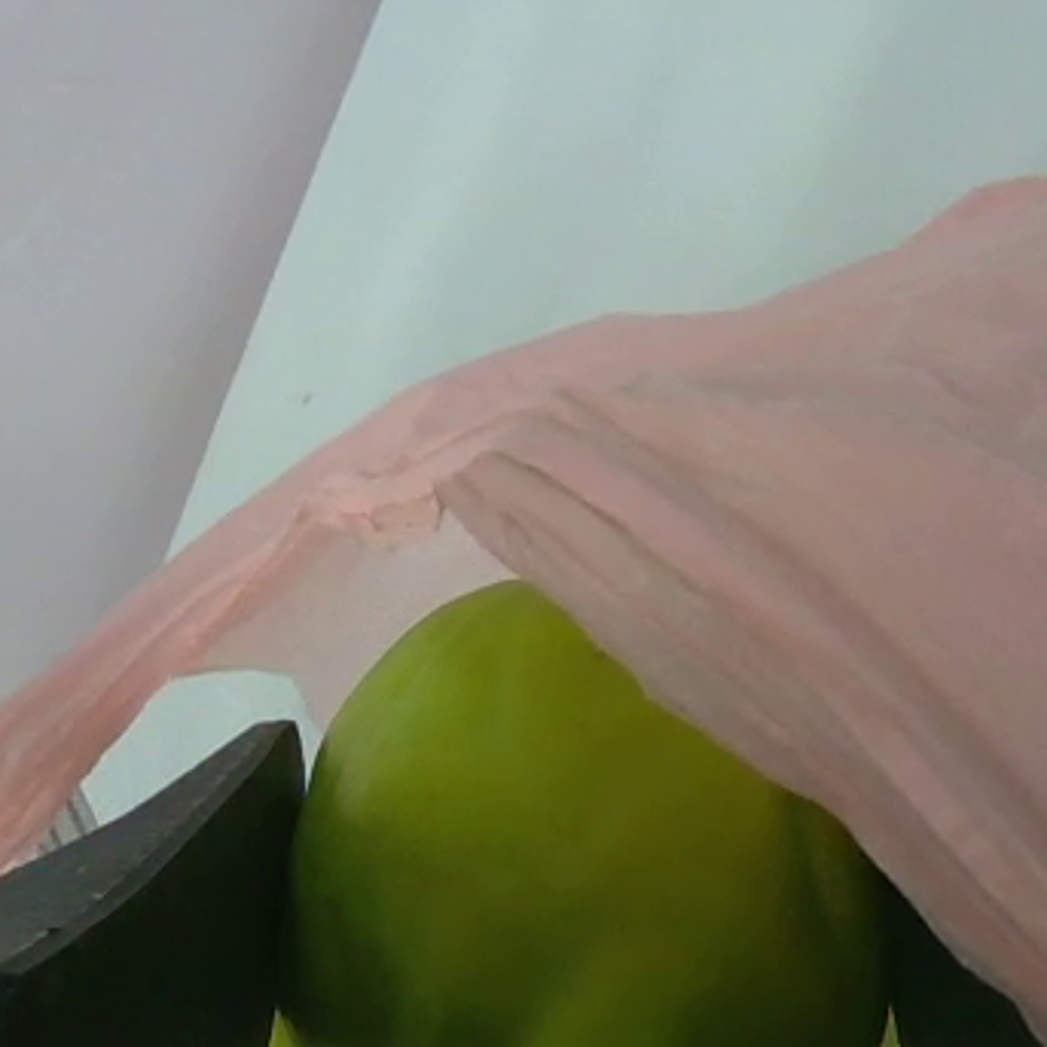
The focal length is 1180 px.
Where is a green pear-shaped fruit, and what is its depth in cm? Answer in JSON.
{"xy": [581, 972], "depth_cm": 11.1}
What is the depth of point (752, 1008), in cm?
11.1
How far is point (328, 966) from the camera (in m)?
0.12
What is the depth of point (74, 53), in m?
0.67
